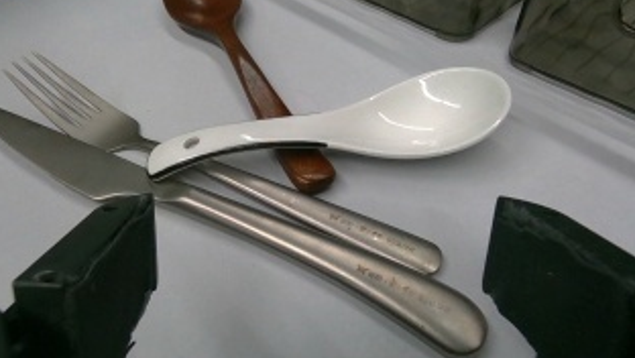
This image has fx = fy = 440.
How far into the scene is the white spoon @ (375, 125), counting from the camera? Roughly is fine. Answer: ~17 cm
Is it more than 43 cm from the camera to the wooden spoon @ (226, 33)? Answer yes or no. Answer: no
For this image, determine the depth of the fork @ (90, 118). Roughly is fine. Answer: ~19 cm
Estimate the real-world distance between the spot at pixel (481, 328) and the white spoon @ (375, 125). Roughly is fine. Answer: ~8 cm
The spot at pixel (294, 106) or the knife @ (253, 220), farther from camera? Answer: the spot at pixel (294, 106)
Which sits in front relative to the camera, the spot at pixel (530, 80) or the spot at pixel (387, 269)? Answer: the spot at pixel (387, 269)
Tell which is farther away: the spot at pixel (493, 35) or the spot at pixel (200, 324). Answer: the spot at pixel (493, 35)
